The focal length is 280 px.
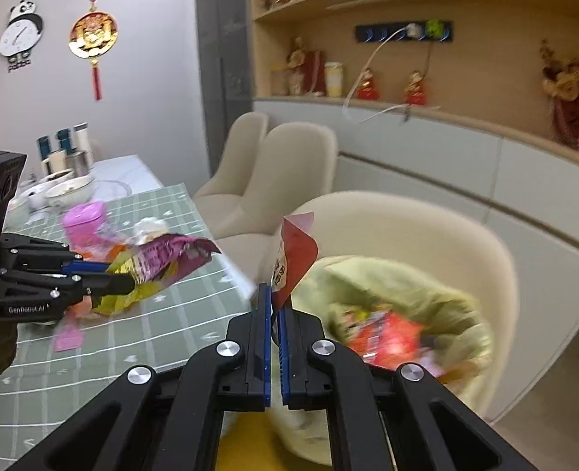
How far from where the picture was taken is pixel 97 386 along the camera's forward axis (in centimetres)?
22.4

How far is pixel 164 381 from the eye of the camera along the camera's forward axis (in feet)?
0.230

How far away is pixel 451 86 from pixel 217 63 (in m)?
1.507

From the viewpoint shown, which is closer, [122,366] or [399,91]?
[122,366]

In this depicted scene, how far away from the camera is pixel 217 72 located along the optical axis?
168.4 cm

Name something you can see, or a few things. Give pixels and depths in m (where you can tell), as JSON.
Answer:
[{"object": "bag", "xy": [400, 317]}, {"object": "beige chair", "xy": [432, 225], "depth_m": 0.334}, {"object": "shelf cabinet", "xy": [455, 151], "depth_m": 0.679}, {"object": "red wrapper", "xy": [294, 253], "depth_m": 0.109}]

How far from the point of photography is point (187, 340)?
302 mm

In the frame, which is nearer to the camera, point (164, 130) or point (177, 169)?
point (164, 130)

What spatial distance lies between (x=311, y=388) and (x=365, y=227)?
31.7 centimetres

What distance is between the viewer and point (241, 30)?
130.5 centimetres

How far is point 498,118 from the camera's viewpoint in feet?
2.387

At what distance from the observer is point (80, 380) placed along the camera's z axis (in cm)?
22.5

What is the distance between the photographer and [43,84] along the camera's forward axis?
1.243 m

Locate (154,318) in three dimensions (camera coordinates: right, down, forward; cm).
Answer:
(-17.3, 11.0, 32.9)

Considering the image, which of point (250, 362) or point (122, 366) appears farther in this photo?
point (122, 366)

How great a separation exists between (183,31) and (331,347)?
2.429 meters

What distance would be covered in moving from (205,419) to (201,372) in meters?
0.016

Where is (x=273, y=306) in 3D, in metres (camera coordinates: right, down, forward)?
(-0.006, 0.028, 0.112)
